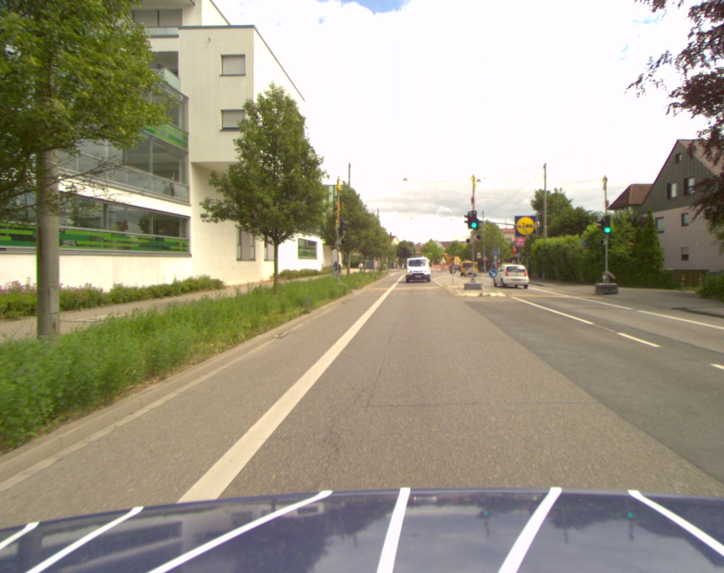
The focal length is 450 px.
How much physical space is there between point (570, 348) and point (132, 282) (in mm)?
17696

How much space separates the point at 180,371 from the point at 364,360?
2.87 metres

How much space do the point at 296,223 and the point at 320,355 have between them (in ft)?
27.1

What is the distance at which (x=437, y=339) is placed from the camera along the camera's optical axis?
9.89m

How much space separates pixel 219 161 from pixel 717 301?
2420cm

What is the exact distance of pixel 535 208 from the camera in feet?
172

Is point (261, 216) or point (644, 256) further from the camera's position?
point (644, 256)

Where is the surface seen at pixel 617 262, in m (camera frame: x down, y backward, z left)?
(-1.49, -26.91, -16.35)

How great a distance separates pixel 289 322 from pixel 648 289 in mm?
23610

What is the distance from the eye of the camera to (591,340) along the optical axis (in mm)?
9390

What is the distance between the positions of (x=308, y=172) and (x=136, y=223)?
50.3 ft

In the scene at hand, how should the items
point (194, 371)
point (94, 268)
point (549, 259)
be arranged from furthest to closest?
point (549, 259)
point (94, 268)
point (194, 371)

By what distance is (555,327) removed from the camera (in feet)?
37.3

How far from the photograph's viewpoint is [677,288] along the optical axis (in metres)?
24.5

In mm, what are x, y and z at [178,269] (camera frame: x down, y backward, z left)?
(-874, -23324, 9033)

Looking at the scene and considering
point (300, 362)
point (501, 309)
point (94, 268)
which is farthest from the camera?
point (94, 268)

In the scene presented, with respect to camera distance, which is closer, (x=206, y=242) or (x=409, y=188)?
(x=409, y=188)

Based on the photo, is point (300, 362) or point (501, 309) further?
point (501, 309)

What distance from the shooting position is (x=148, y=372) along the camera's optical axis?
20.1ft

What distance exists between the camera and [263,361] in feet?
27.1

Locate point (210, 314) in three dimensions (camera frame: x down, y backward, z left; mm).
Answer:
(725, -12574, 4020)

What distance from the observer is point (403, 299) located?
20082mm

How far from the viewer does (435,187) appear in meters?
22.5
